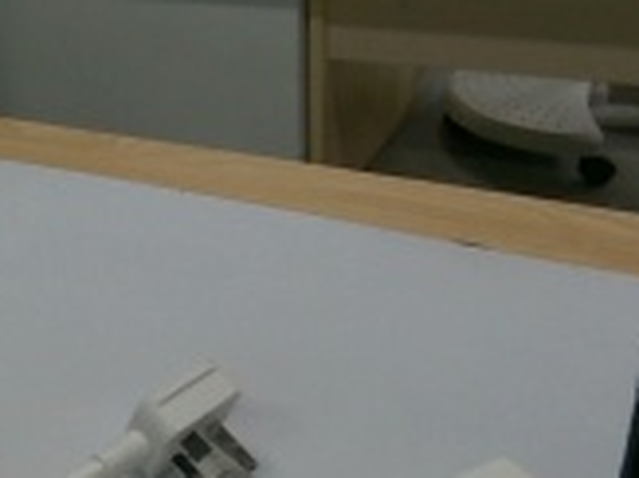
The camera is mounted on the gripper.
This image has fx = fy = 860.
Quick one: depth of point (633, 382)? Depth: 336 mm.
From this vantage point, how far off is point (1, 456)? I'd estimate 289 mm.
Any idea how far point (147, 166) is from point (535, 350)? That's roughly 284 mm.
